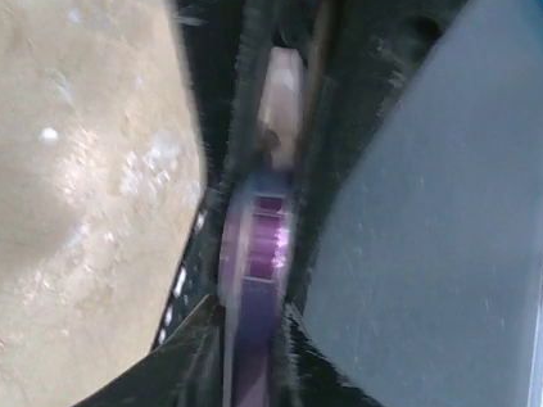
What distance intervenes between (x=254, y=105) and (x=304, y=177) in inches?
0.78

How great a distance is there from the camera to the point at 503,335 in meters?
0.632

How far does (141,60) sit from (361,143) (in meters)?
0.281

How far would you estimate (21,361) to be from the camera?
296 millimetres

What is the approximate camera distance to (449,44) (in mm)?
611

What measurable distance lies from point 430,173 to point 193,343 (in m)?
0.492

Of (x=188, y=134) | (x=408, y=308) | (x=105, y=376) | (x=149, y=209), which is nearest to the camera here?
(x=105, y=376)

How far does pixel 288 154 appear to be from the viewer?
0.126 metres

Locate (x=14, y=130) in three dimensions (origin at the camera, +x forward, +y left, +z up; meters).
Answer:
(0.307, 0.142, 0.040)

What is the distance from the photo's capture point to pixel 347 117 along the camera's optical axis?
4.31 inches

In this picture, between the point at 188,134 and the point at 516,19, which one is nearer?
the point at 188,134

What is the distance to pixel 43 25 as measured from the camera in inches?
12.72

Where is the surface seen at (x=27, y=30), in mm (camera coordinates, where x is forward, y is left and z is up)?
(317, 139, 98)

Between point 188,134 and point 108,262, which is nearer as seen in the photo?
point 108,262

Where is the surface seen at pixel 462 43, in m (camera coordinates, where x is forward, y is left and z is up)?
(0.632, -0.219, 0.183)

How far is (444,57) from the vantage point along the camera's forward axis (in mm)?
603

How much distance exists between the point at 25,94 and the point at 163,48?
0.101 metres

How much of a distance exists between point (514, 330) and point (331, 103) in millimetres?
637

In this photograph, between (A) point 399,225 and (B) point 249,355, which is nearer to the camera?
(B) point 249,355

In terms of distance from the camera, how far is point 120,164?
347 millimetres

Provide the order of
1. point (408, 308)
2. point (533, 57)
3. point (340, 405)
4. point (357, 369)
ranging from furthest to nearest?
1. point (533, 57)
2. point (408, 308)
3. point (357, 369)
4. point (340, 405)

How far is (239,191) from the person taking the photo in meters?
0.121

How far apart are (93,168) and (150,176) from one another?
39 millimetres
